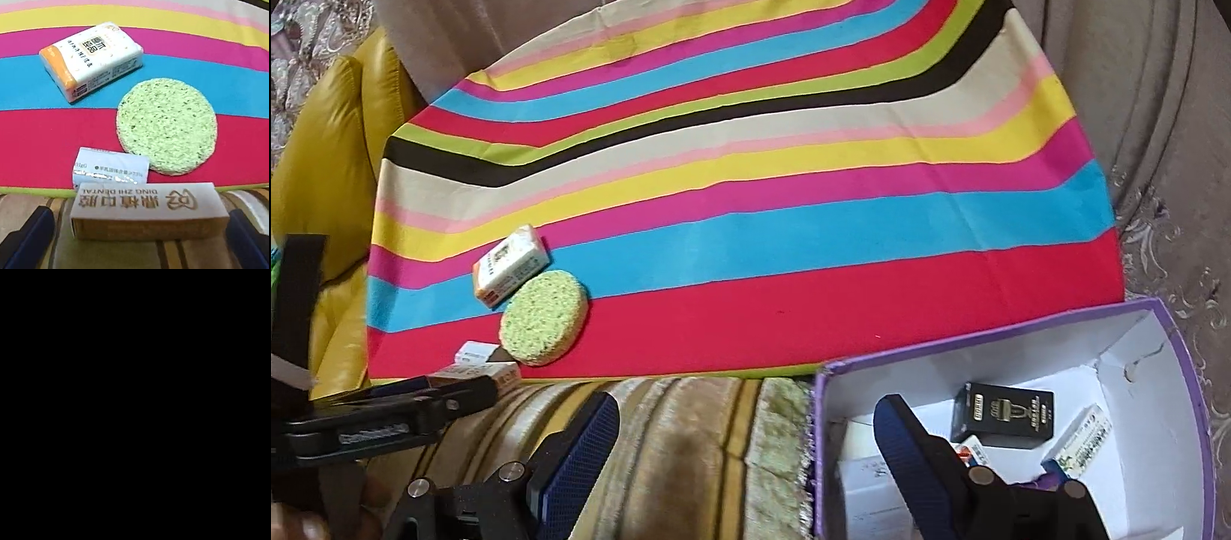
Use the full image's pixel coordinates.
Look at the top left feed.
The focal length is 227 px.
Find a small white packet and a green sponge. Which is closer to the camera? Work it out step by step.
Small white packet: at (110, 168), depth ≈ 13.2 cm
Green sponge: at (167, 126), depth ≈ 16.3 cm
Depths: 13.2 < 16.3
Closer to the camera: small white packet
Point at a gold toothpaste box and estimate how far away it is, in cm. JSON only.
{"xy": [148, 216], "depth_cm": 10.2}
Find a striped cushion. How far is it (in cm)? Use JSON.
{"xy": [137, 27], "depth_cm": 22.2}
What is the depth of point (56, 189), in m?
0.148
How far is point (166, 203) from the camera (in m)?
0.110
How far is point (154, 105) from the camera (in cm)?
16.8
